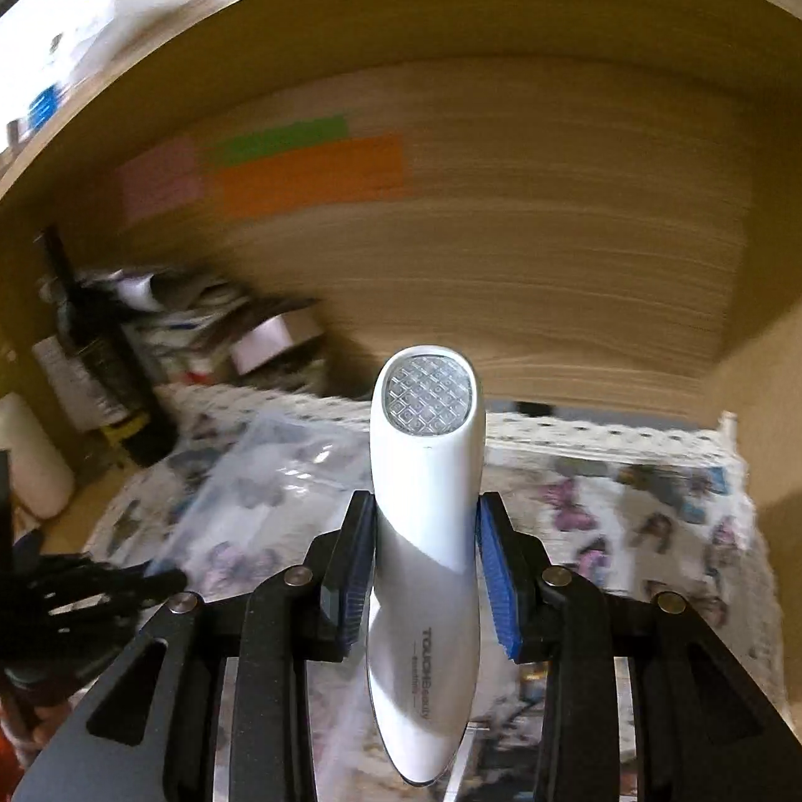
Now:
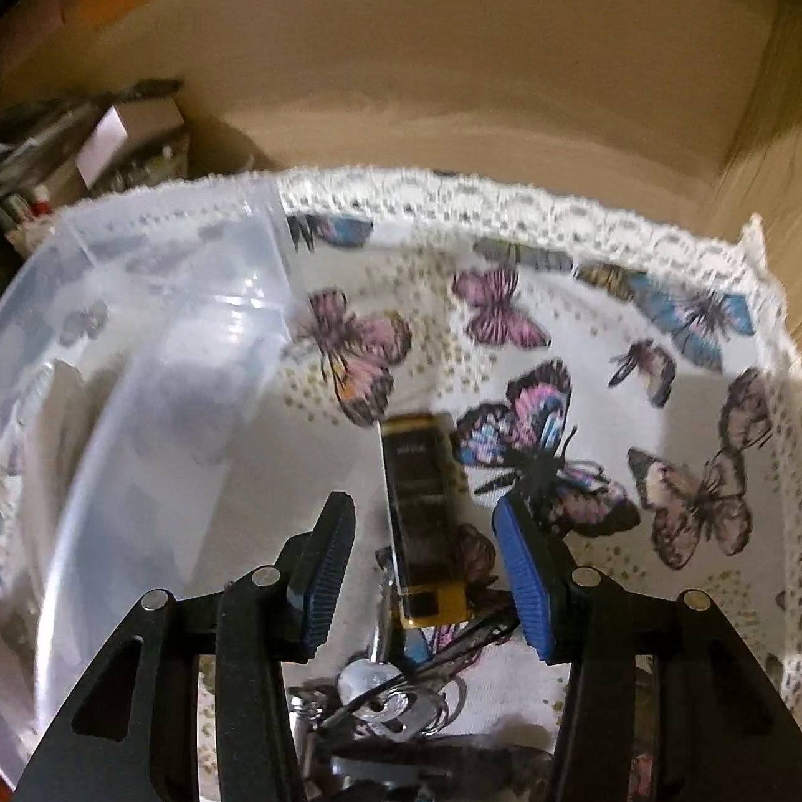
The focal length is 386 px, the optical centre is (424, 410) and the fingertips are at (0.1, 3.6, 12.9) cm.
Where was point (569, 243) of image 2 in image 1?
[608, 455]
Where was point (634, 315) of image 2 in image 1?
[648, 498]
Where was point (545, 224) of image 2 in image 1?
[594, 444]
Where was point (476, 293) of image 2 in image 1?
[556, 498]
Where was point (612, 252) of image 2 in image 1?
[636, 456]
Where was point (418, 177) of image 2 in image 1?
[514, 416]
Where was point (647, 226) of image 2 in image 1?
[659, 432]
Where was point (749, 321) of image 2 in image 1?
[724, 484]
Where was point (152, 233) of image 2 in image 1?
[311, 428]
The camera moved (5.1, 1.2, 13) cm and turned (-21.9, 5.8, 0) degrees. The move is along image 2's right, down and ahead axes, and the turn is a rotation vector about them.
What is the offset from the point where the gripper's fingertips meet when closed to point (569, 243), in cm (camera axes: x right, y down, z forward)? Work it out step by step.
Same point in image 1: (608, 455)
Lens distortion: too large to triangulate
Estimated depth ≈ 19.4 cm
Right of the camera ≈ 8.3 cm
Down from the camera ≈ -9.5 cm
From the fingertips = (right, down, depth) − fingertips = (8.3, -9.5, 19.4) − (0.1, 3.6, 12.9) = (8.2, -13.1, 6.5) cm
If I closed now, would that point be between the fingertips? no
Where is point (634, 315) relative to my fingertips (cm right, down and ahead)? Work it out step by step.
Same point in image 1: (648, 498)
Lens distortion: too large to triangulate
Estimated depth ≈ 17.9 cm
Right of the camera ≈ 11.2 cm
Down from the camera ≈ -5.1 cm
From the fingertips = (right, down, depth) − fingertips = (11.2, -5.1, 17.9) − (0.1, 3.6, 12.9) = (11.1, -8.7, 5.0) cm
If I closed now, would that point be between the fingertips? no
